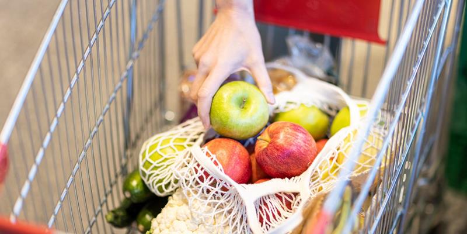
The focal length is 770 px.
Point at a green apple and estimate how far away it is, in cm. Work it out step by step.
Position in the image: (239, 110)
Edges: (209, 117), (267, 104)
Span in pixels = √((267 - 209)² + (117 - 104)²) = 59 px
Physical span ≈ 7.6 cm
Depth = focal length · physical span / span in pixels = 770 · 7.6 / 59 = 99.2 cm
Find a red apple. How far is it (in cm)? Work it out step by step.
Position in the image: (285, 150)
Edges: (255, 154), (316, 145)
Span in pixels = √((316 - 255)² + (154 - 145)²) = 62 px
Physical span ≈ 7.5 cm
Depth = focal length · physical span / span in pixels = 770 · 7.5 / 62 = 93.1 cm
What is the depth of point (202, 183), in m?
0.931
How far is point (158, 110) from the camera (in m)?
1.409
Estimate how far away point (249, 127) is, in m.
0.988
